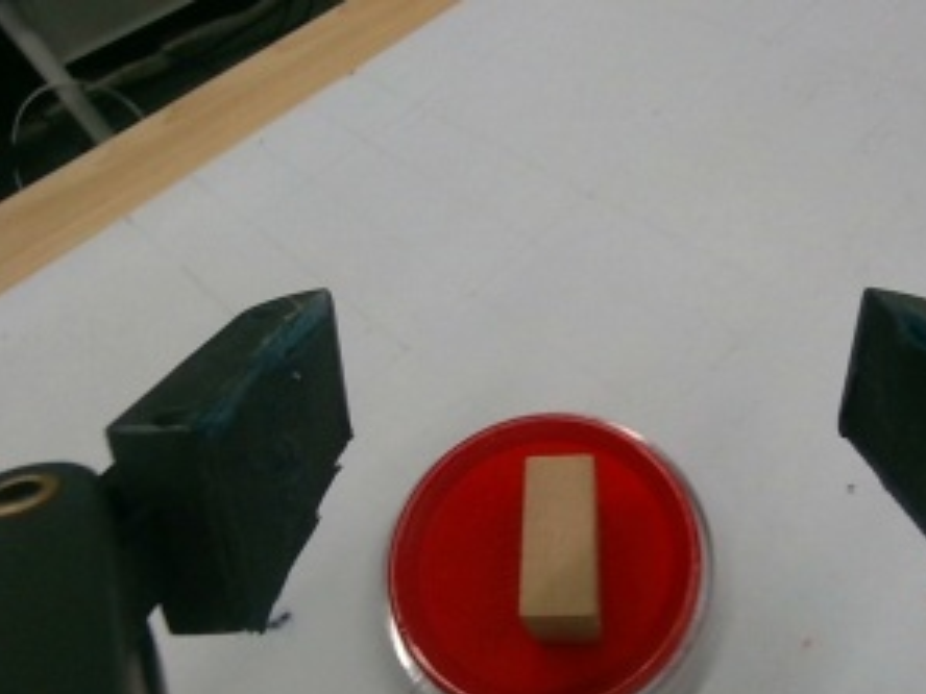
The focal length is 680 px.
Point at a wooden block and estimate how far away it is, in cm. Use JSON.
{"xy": [561, 561], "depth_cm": 13.7}
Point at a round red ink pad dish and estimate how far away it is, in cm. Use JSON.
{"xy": [533, 692], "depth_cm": 14.6}
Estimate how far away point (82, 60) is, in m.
1.265
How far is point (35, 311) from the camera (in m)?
0.256
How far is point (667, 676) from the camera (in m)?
0.151
